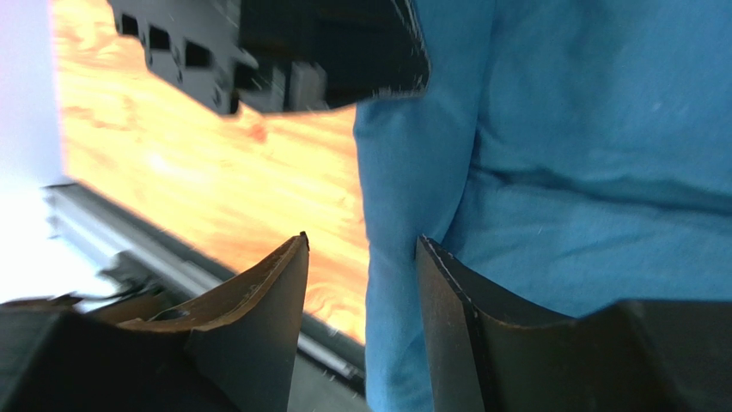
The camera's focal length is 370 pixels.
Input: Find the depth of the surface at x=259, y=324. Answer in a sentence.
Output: The range from the camera to the surface at x=259, y=324 is 8.5 centimeters.
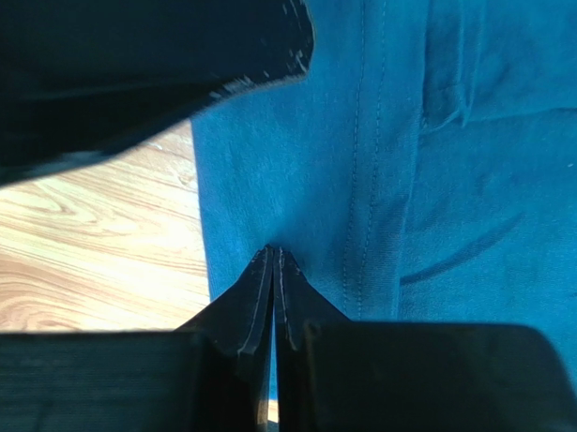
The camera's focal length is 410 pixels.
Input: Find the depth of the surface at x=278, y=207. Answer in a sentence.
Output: The range from the camera to the surface at x=278, y=207 is 15.1 centimeters.
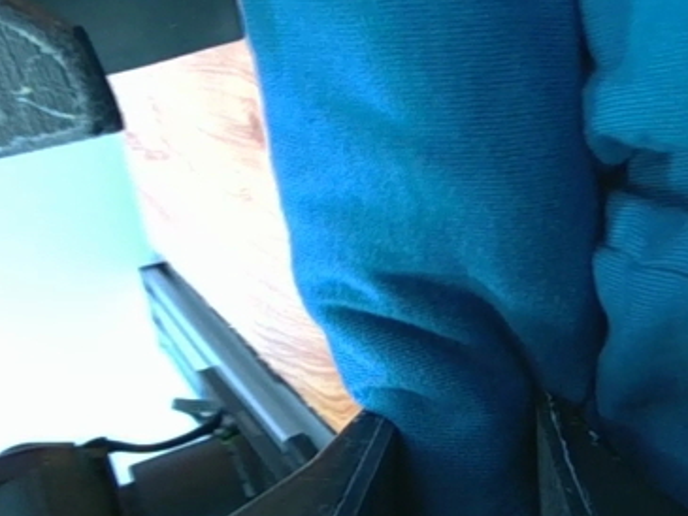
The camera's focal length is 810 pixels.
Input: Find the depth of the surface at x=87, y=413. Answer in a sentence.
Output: The range from the camera to the surface at x=87, y=413 is 75.7 centimeters.
